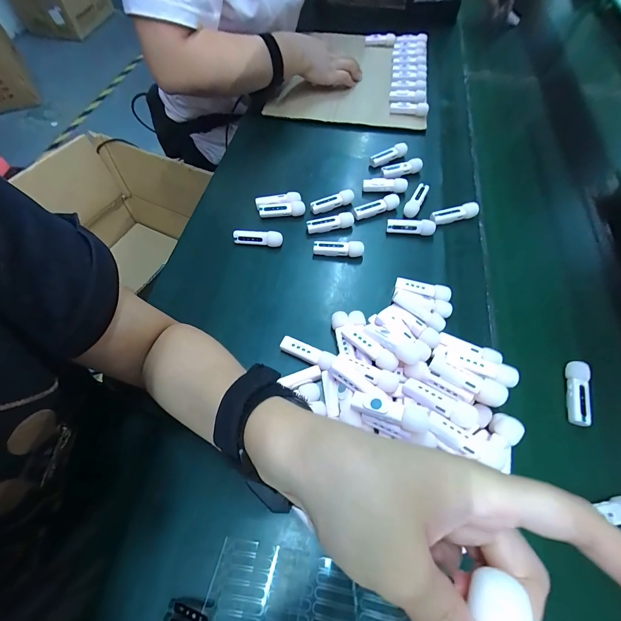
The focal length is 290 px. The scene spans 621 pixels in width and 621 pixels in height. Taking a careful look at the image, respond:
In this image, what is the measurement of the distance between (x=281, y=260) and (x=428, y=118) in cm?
38.9

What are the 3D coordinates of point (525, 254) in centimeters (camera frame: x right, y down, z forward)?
(91.6, -24.1, 125.7)

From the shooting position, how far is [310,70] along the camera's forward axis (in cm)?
51.9

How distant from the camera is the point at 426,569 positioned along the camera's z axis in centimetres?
9.2

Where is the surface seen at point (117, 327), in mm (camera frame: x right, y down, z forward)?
(-145, 13, 222)

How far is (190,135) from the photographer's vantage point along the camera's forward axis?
0.657 m

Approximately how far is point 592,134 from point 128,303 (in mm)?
1089

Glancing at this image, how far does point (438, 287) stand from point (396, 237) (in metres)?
0.099

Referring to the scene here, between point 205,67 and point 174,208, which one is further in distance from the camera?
point 174,208

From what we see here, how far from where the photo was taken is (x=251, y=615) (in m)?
0.224

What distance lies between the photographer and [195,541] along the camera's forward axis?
0.802 feet

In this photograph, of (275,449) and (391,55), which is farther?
(391,55)

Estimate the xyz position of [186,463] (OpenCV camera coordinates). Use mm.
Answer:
(-112, 138, 265)

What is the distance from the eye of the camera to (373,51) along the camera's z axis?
67.1 centimetres

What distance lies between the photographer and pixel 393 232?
40.3cm

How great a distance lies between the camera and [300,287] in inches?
14.81

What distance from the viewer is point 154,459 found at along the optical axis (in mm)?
259

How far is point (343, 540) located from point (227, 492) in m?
0.206

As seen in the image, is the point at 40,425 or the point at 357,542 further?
the point at 40,425

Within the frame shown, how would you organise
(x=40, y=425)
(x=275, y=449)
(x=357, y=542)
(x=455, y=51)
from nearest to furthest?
1. (x=357, y=542)
2. (x=275, y=449)
3. (x=40, y=425)
4. (x=455, y=51)

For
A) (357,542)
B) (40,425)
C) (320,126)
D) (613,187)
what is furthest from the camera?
(613,187)

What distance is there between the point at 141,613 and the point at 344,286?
0.340 metres

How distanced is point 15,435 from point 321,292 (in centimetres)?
28.1
